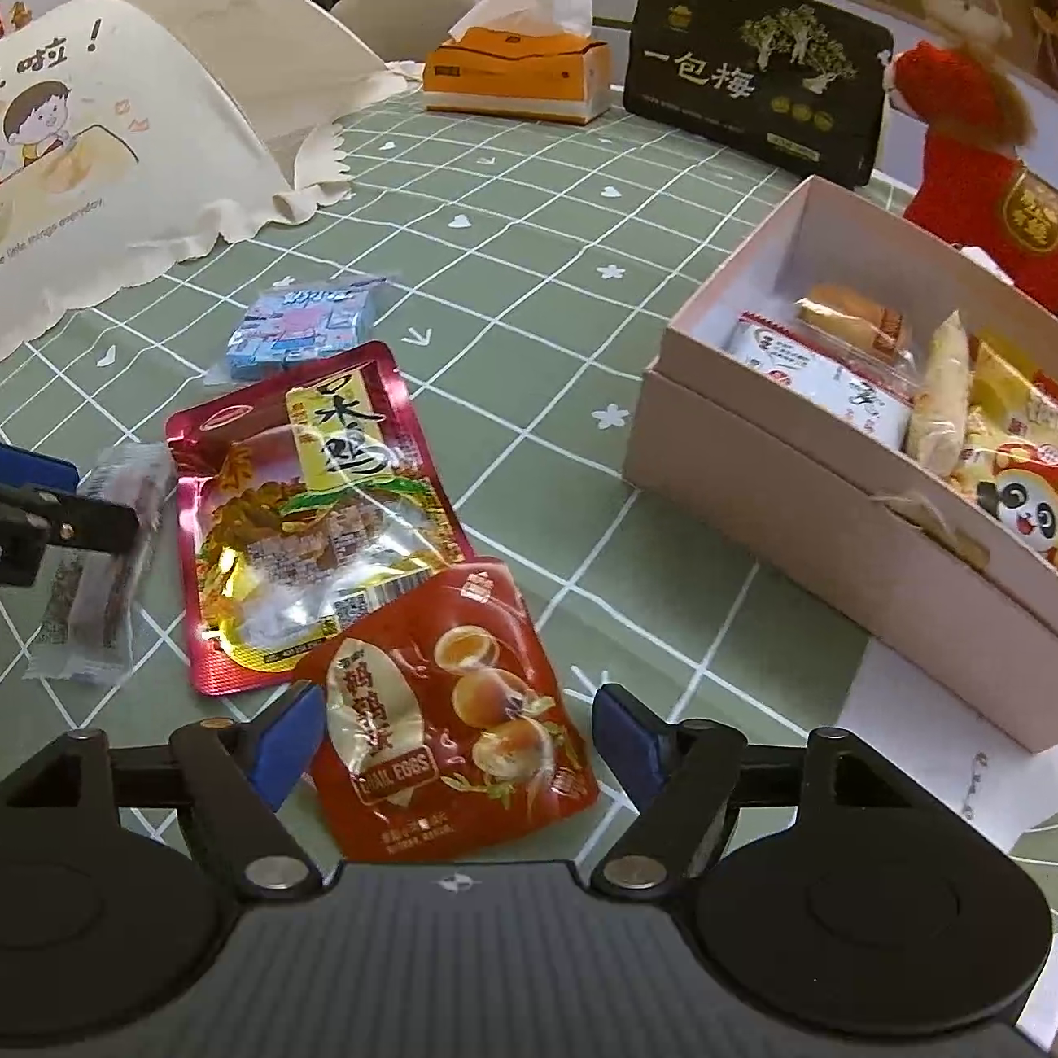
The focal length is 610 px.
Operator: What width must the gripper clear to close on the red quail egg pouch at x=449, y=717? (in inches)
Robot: 2.7 in
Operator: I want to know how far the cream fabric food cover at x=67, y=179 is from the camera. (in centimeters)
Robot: 29.6 cm
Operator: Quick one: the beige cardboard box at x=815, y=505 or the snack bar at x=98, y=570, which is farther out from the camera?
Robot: The snack bar
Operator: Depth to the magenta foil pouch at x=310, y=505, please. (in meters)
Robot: 0.197 m
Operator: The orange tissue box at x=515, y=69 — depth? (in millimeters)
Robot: 390 mm
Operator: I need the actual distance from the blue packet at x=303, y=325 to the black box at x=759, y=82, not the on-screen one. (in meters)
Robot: 0.426 m
